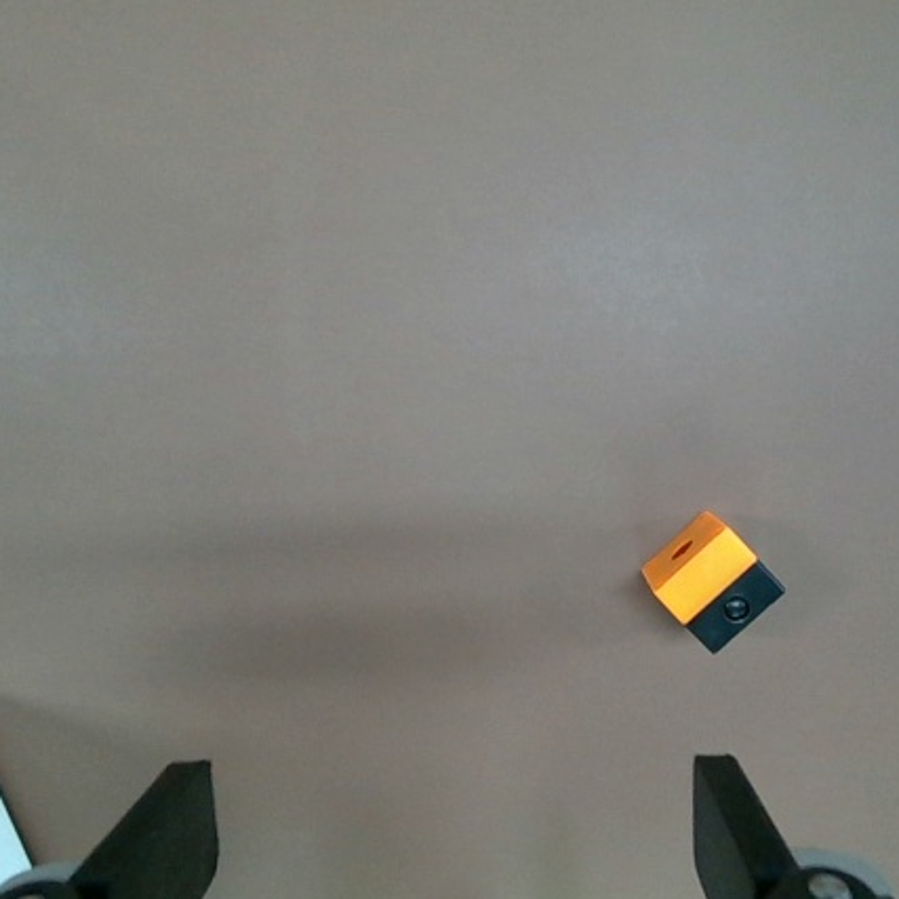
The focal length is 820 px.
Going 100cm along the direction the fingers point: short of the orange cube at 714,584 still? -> no
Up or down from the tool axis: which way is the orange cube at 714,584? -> down
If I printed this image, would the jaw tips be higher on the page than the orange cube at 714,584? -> no
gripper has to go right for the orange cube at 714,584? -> yes
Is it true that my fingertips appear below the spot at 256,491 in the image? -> yes
